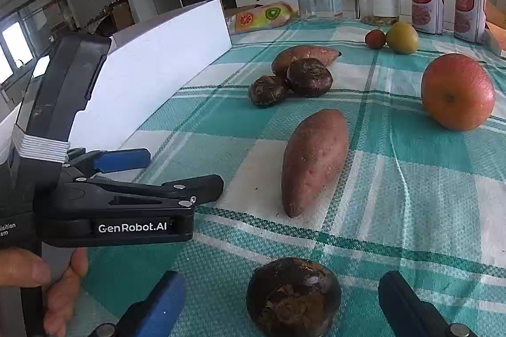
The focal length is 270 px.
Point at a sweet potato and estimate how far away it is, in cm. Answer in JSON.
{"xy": [314, 161], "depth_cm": 16.1}
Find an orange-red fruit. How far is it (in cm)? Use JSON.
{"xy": [457, 91], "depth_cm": 16.6}
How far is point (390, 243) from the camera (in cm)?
14.4
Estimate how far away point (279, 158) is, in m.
0.21
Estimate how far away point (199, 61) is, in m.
0.36
